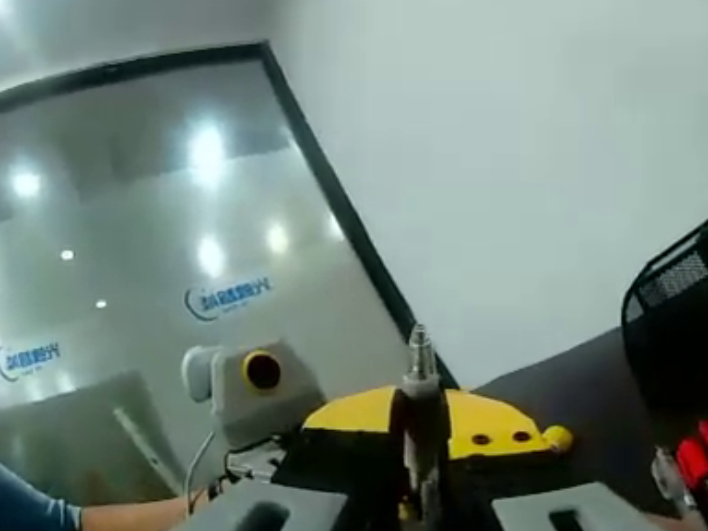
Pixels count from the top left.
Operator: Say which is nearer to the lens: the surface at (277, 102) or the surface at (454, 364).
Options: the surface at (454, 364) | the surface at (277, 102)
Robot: the surface at (454, 364)
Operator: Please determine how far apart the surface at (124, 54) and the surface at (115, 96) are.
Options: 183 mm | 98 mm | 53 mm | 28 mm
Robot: 183 mm
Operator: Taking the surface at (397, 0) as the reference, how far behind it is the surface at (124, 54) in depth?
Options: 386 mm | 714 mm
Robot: 386 mm
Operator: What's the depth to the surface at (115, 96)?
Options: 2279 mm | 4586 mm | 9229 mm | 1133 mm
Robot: 1133 mm
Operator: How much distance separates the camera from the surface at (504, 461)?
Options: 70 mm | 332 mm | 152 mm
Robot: 70 mm
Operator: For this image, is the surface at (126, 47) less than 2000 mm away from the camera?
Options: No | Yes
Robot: Yes
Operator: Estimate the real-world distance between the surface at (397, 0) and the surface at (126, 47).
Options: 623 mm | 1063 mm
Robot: 1063 mm
